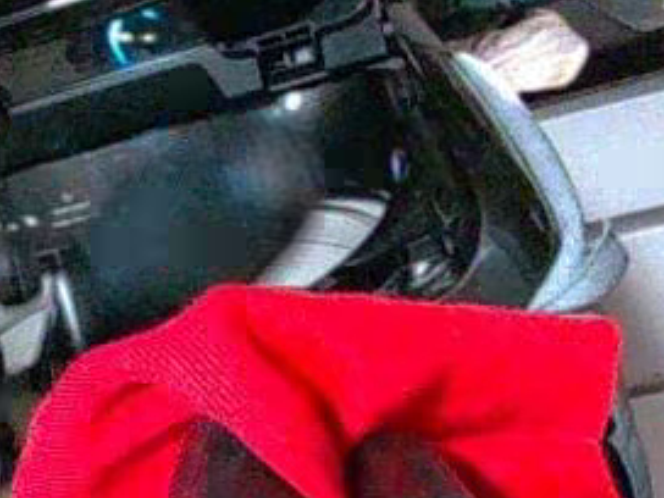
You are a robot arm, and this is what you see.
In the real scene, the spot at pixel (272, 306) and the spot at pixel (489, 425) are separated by 24 mm, point to point.
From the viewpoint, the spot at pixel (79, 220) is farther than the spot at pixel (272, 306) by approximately 640 mm.
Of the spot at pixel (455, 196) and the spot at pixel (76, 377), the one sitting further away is the spot at pixel (455, 196).
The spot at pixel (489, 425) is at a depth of 96 mm.
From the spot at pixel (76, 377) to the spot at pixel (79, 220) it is 655 mm.
